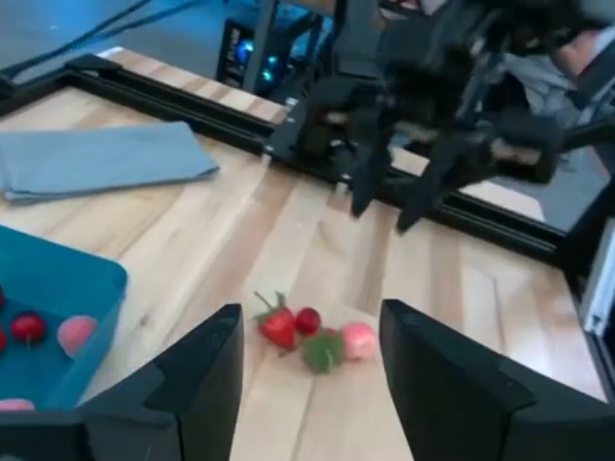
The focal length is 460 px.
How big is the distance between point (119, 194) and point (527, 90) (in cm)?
206.0

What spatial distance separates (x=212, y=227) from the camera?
47.7 cm

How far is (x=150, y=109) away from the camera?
0.62 metres

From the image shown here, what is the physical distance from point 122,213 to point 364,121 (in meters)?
0.26

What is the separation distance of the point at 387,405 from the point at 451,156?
0.20 metres

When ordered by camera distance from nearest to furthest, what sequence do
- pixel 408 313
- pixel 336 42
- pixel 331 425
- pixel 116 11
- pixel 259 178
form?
pixel 408 313 → pixel 331 425 → pixel 336 42 → pixel 259 178 → pixel 116 11

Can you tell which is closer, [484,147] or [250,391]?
[484,147]

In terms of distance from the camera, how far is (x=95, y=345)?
11.11 inches

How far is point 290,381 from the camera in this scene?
36.0 cm

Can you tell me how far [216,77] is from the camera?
8.140ft

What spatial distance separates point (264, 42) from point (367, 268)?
1.58 m

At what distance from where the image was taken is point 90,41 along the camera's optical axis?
286.0 cm

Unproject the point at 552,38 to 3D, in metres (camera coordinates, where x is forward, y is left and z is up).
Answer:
(0.315, -0.160, 0.126)

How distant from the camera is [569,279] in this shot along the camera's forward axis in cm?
60.5

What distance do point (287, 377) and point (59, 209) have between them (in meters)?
0.28

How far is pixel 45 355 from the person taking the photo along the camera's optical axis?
309mm

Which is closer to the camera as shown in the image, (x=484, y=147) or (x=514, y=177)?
(x=484, y=147)

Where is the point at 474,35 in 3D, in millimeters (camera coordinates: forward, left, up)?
(304, -106, 125)

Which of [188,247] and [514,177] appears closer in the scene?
[514,177]

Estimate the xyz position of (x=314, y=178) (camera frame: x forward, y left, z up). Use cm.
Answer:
(62.2, -0.8, 7.0)

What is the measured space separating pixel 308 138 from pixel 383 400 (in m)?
0.35

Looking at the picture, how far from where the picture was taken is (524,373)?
7.0 cm

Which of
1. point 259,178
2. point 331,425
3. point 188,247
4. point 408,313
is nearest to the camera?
point 408,313
